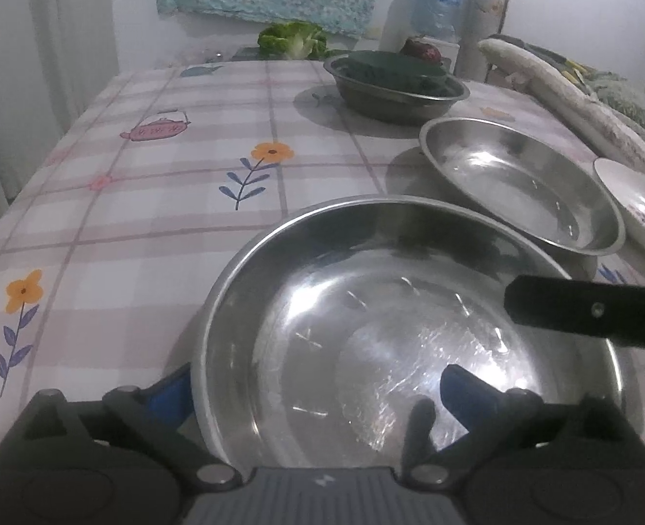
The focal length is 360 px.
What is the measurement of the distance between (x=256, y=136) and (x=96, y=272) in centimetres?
19.4

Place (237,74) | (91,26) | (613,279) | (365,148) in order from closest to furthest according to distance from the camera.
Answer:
(613,279), (365,148), (237,74), (91,26)

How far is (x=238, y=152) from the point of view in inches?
11.58

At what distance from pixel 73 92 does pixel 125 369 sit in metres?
1.746

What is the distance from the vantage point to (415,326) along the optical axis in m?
0.175

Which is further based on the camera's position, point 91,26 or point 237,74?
point 91,26

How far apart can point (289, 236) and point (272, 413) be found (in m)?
0.082

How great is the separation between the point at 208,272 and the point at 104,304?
0.063 m

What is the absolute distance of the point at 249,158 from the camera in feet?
0.944

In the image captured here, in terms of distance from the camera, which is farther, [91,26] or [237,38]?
[237,38]

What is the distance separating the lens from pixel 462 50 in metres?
1.760

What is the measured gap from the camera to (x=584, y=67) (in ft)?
2.594

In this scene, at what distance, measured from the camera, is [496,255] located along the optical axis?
0.190 metres

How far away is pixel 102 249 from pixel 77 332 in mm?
65

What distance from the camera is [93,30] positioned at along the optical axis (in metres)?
1.117

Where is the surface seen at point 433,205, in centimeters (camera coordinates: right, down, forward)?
(6.1, -3.2, 19.2)

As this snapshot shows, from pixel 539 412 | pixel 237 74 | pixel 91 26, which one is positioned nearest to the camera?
pixel 539 412

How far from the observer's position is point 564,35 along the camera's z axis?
167.6cm

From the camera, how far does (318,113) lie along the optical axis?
14.51 inches

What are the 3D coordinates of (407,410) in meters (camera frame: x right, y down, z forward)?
(0.037, 0.063, 0.144)

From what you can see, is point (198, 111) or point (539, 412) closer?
point (539, 412)

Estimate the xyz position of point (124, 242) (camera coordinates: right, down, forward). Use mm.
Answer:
(-127, -14, 208)

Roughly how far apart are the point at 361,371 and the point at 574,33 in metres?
2.802
